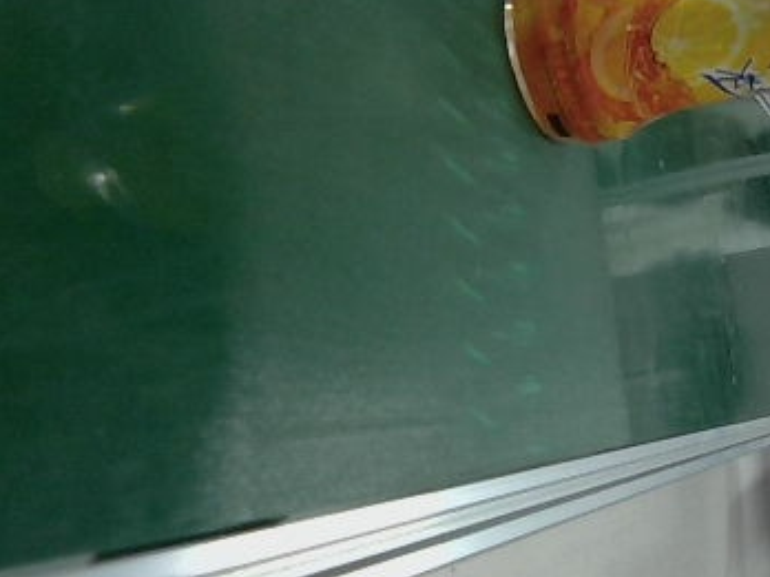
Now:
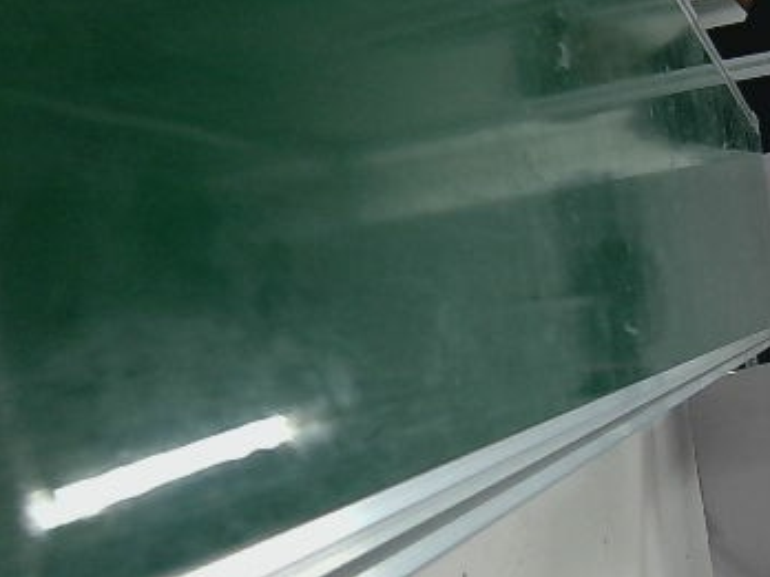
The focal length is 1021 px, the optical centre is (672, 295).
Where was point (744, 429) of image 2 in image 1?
out of view
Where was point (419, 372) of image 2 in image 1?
[506, 396]
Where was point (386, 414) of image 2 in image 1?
[480, 424]
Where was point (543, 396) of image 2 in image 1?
[607, 430]
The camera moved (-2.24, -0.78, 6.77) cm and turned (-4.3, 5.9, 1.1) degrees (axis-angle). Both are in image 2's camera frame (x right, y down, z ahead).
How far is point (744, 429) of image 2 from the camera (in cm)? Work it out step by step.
Match in image 1: out of view, so can't triangulate
Depth ≈ 164.1 cm
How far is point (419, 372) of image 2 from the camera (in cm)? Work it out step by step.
Match in image 1: (506, 396)
Lens distortion: small
Without the rotation = (506, 396) rotated by (4.3, -5.9, -1.1) degrees = (398, 325)
Shift in y = 325 − 372 = -47 px
Pixels from centre = 325 − 295 = 30 px
Depth = (focal length × move down − pixels from centre × move ahead) / shift = (1021 × (-0.78) − 30 × 6.77) / (-47) = (-796.38 − 203.1) / (-47) = -999.48 / (-47) = 21.3 cm
